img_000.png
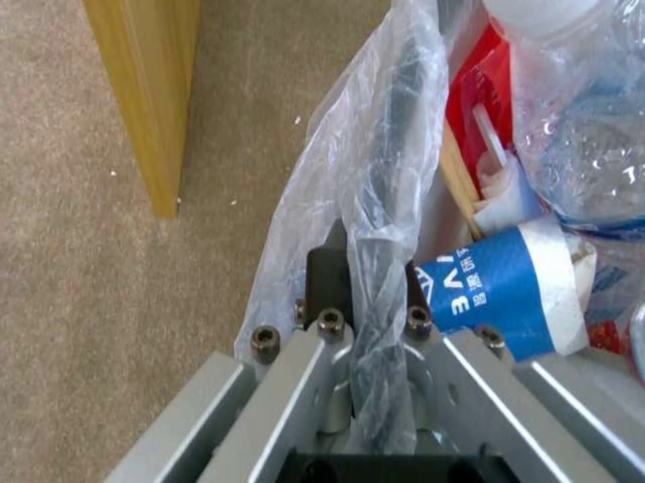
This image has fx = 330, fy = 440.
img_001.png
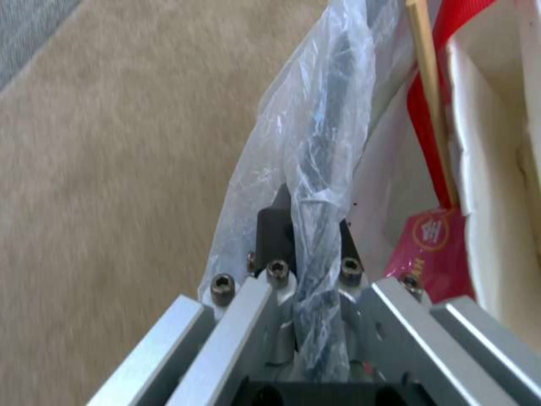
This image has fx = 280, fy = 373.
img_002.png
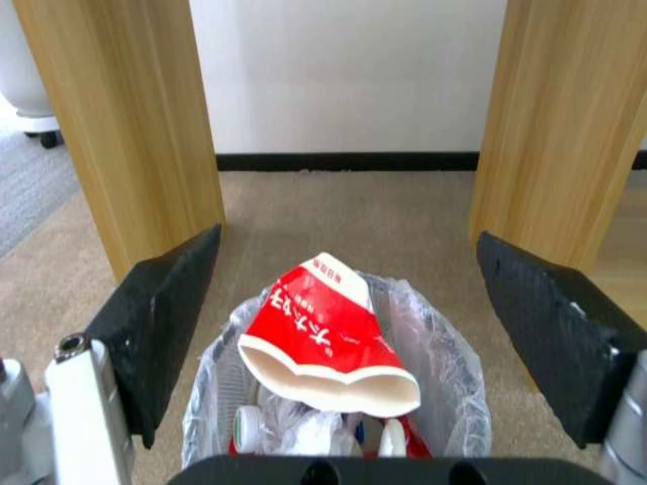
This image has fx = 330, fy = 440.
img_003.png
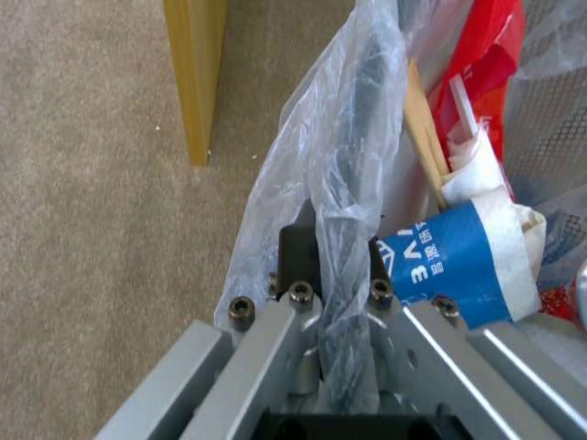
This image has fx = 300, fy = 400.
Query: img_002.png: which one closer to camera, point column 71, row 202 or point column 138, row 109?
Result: point column 138, row 109
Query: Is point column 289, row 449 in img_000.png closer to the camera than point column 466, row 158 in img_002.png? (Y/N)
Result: Y
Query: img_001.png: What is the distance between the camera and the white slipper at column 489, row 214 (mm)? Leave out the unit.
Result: 105
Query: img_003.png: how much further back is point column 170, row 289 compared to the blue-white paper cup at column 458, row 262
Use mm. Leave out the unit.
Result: 260
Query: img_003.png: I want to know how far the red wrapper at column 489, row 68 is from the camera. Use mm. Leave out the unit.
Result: 119
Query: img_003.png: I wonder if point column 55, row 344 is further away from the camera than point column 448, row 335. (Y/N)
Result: Y
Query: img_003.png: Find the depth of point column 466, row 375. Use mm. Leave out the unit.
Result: 68
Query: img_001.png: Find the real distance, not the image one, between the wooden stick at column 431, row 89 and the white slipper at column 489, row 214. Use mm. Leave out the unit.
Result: 43
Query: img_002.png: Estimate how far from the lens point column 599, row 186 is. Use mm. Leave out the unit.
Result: 397
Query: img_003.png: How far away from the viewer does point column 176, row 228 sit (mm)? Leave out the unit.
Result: 431
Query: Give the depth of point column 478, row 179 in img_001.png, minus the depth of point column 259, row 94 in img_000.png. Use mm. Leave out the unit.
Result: -428
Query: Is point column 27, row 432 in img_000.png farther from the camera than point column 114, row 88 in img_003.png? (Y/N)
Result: N
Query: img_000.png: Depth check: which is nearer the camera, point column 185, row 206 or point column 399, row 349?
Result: point column 399, row 349
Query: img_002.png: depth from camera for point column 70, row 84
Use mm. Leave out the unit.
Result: 451
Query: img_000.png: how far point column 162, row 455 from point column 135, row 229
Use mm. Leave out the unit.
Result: 414
